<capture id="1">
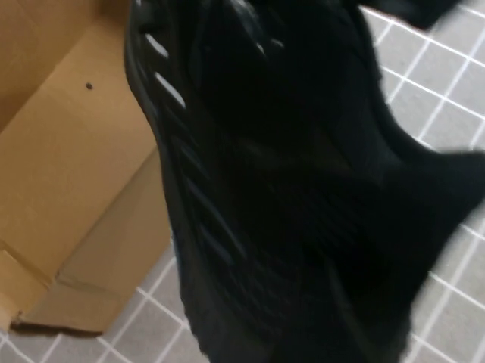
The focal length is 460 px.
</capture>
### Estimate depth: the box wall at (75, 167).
429mm

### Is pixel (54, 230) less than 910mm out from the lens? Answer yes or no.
Yes

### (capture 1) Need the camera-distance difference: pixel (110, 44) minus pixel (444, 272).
105mm

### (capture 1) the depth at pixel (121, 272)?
340mm

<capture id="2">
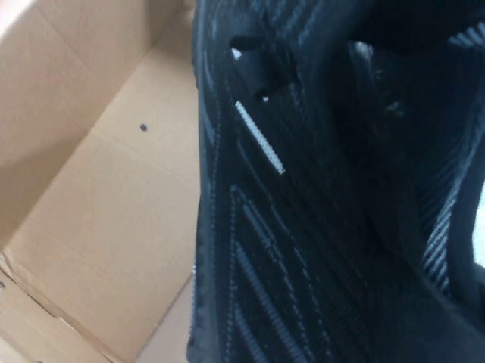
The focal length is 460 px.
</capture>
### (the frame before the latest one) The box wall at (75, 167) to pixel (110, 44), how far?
134mm

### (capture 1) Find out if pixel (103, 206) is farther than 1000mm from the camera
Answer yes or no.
No

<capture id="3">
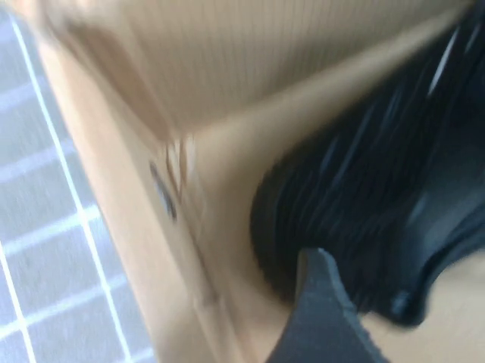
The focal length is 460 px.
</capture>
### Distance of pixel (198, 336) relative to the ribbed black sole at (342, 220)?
83mm

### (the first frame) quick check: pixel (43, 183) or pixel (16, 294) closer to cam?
Pixel (16, 294)

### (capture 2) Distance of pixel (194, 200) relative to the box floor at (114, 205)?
72mm

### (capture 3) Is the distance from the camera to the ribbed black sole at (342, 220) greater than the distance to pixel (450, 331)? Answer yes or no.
No

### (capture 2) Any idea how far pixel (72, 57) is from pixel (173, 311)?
235mm

